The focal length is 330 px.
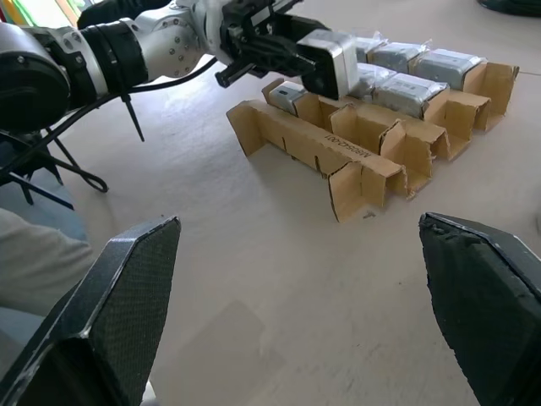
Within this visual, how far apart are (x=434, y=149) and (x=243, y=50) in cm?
16.8

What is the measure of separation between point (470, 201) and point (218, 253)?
0.18 meters

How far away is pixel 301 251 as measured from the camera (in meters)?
0.23

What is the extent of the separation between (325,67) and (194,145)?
7.73 inches

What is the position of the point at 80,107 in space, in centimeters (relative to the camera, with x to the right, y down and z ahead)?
(-16.8, -8.6, 30.0)

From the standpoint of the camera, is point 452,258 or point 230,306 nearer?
point 452,258

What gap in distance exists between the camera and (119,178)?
38.2cm

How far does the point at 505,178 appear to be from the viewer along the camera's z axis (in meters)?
0.22

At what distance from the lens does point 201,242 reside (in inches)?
10.71

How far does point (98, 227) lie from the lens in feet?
1.08

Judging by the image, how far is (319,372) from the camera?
17.6cm

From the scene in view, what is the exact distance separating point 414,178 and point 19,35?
308 mm

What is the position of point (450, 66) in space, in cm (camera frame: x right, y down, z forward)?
(14.0, -10.3, 25.1)

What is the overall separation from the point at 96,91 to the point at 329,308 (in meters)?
0.26

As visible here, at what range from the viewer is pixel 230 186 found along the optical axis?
312 millimetres

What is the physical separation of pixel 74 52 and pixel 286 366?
11.30 inches

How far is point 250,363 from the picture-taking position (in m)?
0.19

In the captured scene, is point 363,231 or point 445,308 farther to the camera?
point 363,231

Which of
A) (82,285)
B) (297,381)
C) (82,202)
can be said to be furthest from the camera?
(82,202)

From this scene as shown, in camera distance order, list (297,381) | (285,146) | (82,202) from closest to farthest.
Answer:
(297,381) < (285,146) < (82,202)

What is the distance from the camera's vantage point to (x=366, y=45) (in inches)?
12.16

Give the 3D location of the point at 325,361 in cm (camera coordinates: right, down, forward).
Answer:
(3.2, 8.5, 17.9)

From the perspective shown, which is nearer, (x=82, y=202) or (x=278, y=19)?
(x=278, y=19)
